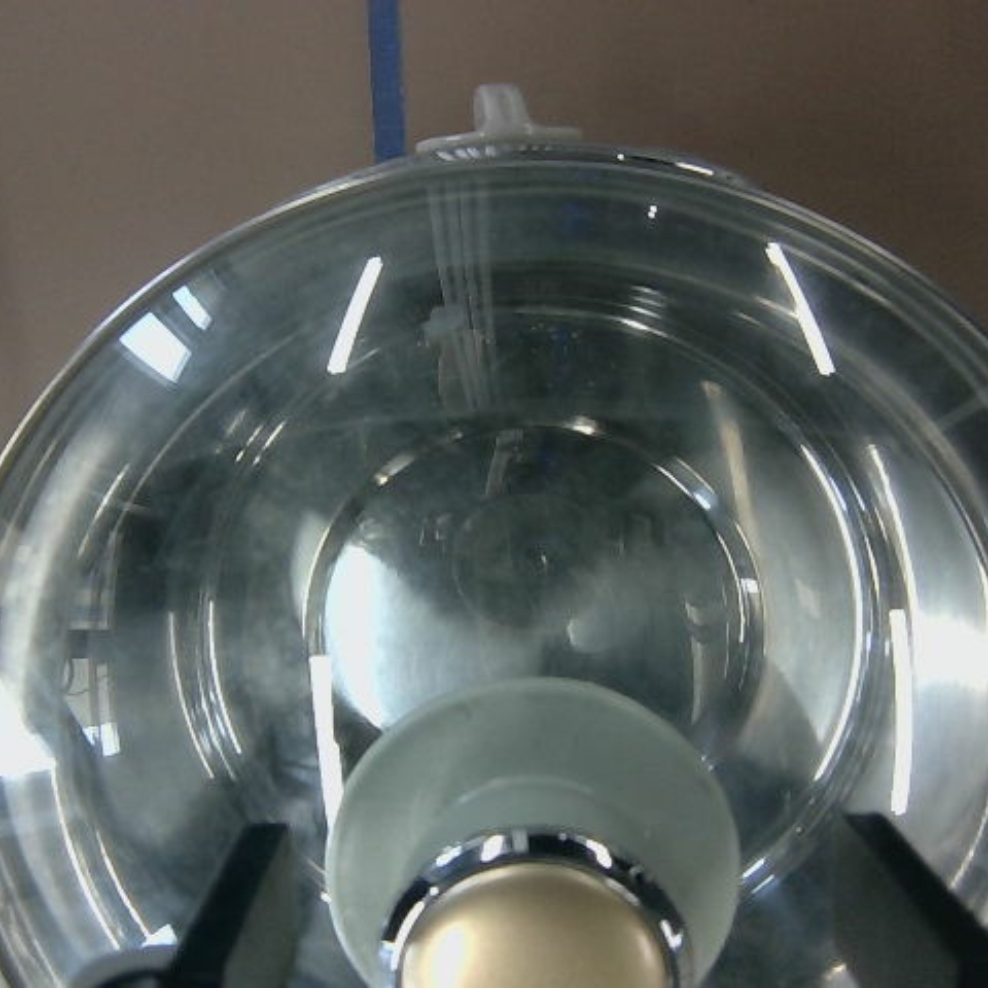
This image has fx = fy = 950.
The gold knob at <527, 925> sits 32 mm from the gripper's fingertips.
